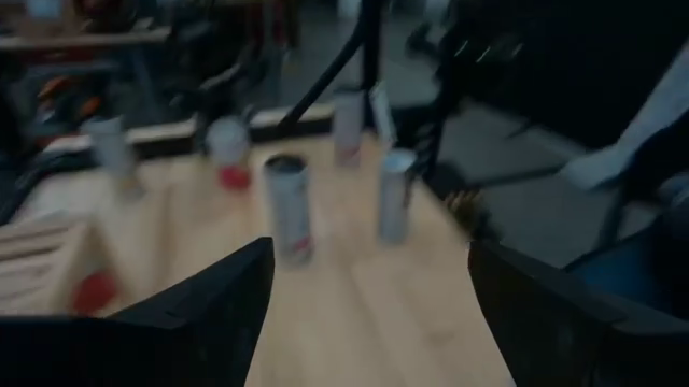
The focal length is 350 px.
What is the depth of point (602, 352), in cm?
6.0
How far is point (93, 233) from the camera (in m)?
0.339
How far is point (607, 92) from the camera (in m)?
2.408
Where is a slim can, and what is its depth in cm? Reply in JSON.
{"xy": [348, 118], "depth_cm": 67.8}
